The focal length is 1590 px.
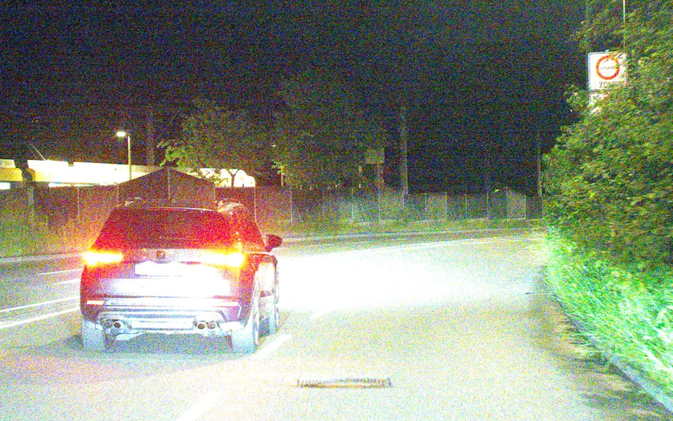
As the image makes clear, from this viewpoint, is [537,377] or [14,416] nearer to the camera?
[14,416]

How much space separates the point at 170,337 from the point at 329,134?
60.6 m

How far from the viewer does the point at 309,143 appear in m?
68.6

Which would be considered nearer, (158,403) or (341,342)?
(158,403)

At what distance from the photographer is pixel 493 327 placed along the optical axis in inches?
817

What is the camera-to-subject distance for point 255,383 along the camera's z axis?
13.9 m

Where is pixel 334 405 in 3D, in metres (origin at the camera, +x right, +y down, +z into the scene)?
(-0.02, 1.52, 12.44)

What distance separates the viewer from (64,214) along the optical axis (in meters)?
49.8

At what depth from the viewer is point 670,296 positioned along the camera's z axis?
13.5 m

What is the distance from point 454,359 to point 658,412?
14.5 ft

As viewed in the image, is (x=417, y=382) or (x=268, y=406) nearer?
(x=268, y=406)

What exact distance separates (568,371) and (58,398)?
4.95 m

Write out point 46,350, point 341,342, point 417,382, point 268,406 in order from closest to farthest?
point 268,406
point 417,382
point 46,350
point 341,342

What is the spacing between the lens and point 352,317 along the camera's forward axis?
22.0 metres

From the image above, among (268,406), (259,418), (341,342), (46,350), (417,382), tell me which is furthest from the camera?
(341,342)

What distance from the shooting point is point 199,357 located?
16.2 m

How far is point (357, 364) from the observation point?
51.8 feet

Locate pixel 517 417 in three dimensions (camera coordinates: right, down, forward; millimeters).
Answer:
(1326, 1505, 11675)

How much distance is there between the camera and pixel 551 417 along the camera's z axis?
1186cm

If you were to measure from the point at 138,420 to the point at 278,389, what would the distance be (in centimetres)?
211

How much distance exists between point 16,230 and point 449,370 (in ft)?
101

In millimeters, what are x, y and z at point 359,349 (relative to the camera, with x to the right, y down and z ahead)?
(246, 1497, 17230)

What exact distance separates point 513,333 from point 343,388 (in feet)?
20.5
